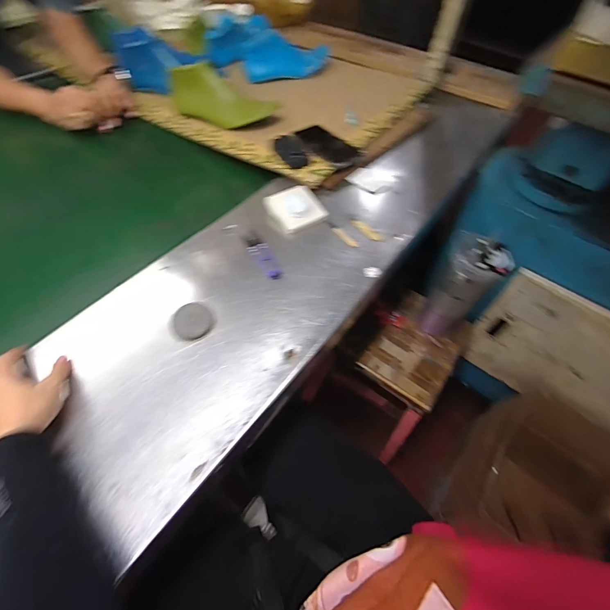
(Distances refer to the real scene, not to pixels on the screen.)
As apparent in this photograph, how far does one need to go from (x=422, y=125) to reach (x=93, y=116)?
0.75 meters

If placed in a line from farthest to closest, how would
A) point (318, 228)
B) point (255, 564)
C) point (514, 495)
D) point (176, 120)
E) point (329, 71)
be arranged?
1. point (514, 495)
2. point (329, 71)
3. point (176, 120)
4. point (318, 228)
5. point (255, 564)

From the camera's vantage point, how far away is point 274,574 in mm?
396

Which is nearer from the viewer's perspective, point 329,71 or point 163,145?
point 163,145

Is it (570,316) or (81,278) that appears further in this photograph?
(570,316)

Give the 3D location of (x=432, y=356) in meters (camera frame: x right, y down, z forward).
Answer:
(0.291, 0.118, 0.743)

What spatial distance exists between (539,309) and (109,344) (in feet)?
2.77

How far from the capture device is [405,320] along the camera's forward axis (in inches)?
31.11

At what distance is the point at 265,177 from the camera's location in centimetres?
64.9

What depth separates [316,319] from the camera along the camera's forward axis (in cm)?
47.0

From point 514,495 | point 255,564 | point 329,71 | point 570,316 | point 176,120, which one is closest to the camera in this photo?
point 255,564

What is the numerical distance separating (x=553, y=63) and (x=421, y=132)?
0.39 m

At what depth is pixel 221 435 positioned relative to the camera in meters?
0.37

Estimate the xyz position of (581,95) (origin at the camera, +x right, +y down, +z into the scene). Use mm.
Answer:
(363, -275, 427)

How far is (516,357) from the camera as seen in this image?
2.799 feet

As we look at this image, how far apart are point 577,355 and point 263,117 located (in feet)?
2.96

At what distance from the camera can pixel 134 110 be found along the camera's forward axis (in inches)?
31.03

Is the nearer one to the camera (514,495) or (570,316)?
(570,316)

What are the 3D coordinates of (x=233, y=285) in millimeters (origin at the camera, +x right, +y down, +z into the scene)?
(-111, -31, 502)

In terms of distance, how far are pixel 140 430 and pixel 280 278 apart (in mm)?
276

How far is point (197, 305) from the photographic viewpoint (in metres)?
0.46

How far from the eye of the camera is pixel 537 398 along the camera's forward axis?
2.890 ft

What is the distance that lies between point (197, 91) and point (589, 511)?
1500 millimetres
